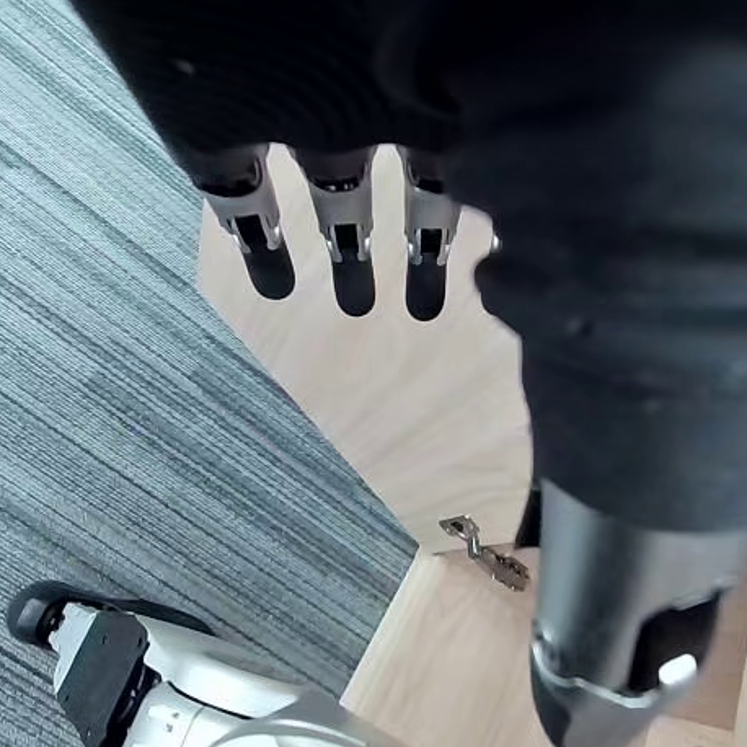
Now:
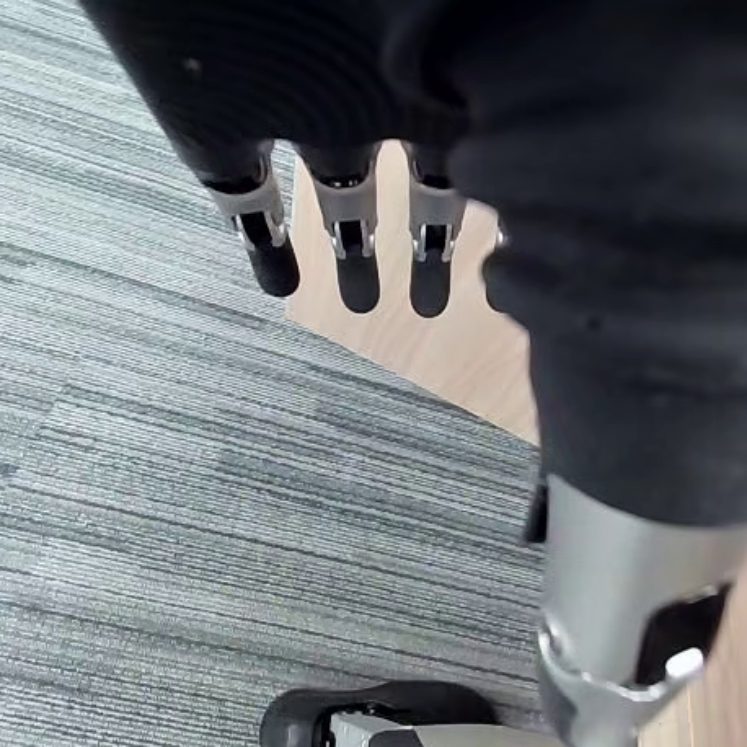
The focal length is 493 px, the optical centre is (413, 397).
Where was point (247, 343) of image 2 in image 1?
[162, 296]
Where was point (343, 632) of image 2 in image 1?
[124, 548]
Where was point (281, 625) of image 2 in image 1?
[75, 523]
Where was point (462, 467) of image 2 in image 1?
[294, 464]
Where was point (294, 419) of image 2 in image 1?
[170, 372]
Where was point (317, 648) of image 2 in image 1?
[96, 552]
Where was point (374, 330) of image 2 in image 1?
[253, 325]
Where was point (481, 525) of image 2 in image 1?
[286, 515]
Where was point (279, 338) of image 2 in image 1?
[192, 303]
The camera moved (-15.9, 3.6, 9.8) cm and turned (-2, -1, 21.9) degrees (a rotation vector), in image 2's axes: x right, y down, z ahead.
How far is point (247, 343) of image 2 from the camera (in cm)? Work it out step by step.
In image 1: (162, 296)
Lens distortion: small
With the camera's turn undone = (162, 296) rotated by (2, 1, -21.9) degrees = (149, 379)
Disparity in x = 149 − 247 = -98 px
Pixels from centre = 149 − 413 = -264 px
Depth = (focal length × move right − pixels from centre × move ahead) ÷ disparity = (493 × (-15.9) − (-264) × 9.8) ÷ (-98) = (-7838.7 − (-2587.2)) ÷ (-98) = -5251.5 ÷ (-98) = 53.6 cm
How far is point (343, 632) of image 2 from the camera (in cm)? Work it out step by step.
In image 1: (124, 548)
Lens distortion: small
With the camera's turn undone = (124, 548) rotated by (2, 1, -21.9) degrees = (211, 621)
Disparity in x = 211 − 343 = -132 px
Pixels from centre = 211 − 413 = -202 px
Depth = (focal length × move right − pixels from centre × move ahead) ÷ disparity = (493 × (-15.9) − (-202) × 9.8) ÷ (-132) = (-7838.7 − (-1979.6)) ÷ (-132) = -5859.1 ÷ (-132) = 44.4 cm
